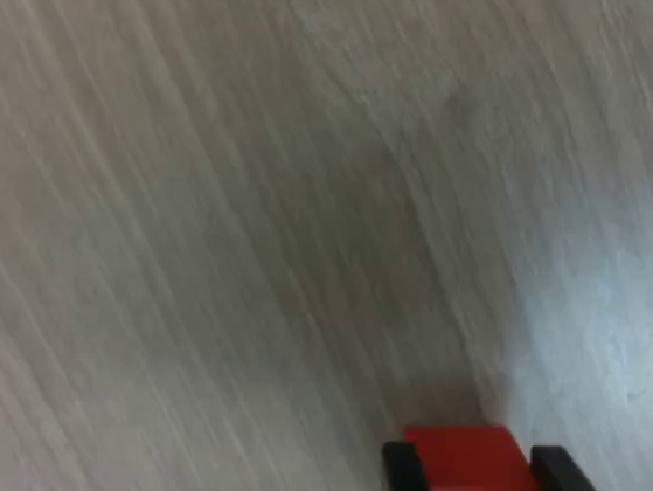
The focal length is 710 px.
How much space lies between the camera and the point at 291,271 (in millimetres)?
163

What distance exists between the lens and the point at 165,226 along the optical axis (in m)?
0.160

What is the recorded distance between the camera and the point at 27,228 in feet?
0.522

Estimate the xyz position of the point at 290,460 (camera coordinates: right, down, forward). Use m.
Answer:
(-0.009, 0.052, 0.175)

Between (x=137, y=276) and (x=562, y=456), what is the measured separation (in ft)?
0.326

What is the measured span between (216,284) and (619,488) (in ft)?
0.366

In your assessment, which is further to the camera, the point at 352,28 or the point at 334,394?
the point at 334,394

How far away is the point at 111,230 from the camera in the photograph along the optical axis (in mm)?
160

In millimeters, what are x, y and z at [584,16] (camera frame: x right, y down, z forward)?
(54, -48, 150)

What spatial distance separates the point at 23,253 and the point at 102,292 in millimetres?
19

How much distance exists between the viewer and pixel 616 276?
0.540 feet

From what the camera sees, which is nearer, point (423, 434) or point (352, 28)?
point (352, 28)

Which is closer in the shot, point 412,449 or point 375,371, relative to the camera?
point 412,449

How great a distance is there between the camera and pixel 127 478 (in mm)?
176

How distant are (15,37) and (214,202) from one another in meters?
0.052

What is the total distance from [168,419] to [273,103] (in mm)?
79

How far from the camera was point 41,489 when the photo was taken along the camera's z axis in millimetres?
176

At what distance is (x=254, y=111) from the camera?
153mm

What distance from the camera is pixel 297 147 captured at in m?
0.156

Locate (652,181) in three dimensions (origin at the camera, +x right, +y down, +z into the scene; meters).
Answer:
(0.072, -0.014, 0.159)

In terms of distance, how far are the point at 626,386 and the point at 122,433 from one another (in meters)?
0.121
